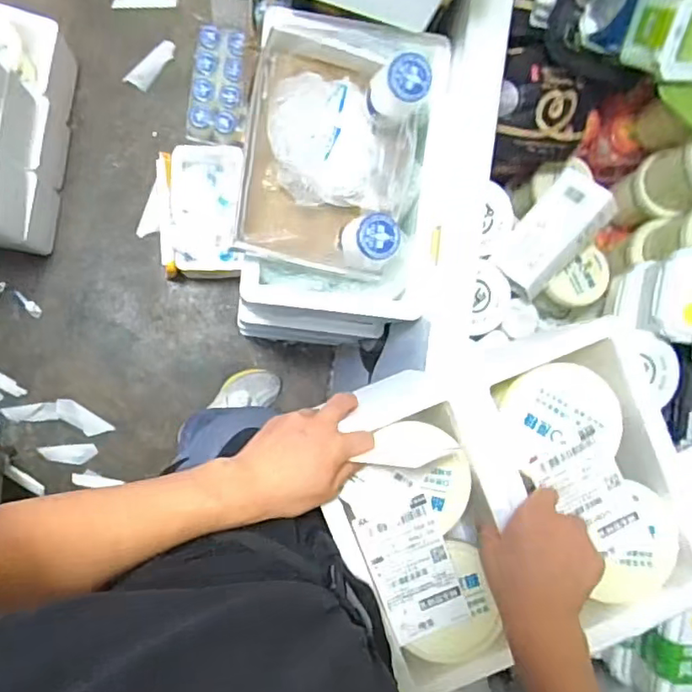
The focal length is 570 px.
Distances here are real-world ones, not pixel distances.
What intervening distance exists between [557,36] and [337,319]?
0.549 meters

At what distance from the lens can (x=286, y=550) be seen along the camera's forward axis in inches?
17.69

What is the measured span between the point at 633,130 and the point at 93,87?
110.8 cm

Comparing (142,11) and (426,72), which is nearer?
(426,72)

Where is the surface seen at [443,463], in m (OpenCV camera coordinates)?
(0.091, 0.113, 0.544)

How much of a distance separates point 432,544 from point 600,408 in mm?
207

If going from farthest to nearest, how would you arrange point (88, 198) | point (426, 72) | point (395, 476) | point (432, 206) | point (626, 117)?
point (88, 198)
point (626, 117)
point (432, 206)
point (426, 72)
point (395, 476)

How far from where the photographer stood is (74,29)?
128.8 centimetres

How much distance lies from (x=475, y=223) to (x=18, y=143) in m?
0.889

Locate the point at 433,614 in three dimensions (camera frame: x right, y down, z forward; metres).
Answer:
(0.083, 0.259, 0.540)

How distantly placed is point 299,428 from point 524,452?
0.723 ft

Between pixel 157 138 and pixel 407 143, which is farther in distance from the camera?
pixel 157 138

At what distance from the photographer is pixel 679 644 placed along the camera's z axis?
2.669 feet

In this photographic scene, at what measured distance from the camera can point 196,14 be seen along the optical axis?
130.6cm

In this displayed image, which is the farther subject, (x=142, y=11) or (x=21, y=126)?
(x=142, y=11)

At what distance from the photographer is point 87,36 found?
1.294 m

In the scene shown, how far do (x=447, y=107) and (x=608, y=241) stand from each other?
607 millimetres

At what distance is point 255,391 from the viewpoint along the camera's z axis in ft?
4.338

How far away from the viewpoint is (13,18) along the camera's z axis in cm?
113.3

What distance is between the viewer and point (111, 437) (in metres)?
1.306

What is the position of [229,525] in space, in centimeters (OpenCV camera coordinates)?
(-9.0, 13.9, 42.7)

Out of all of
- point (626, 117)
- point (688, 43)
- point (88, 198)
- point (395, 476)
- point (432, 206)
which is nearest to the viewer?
point (395, 476)

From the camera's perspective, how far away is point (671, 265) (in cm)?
83.8
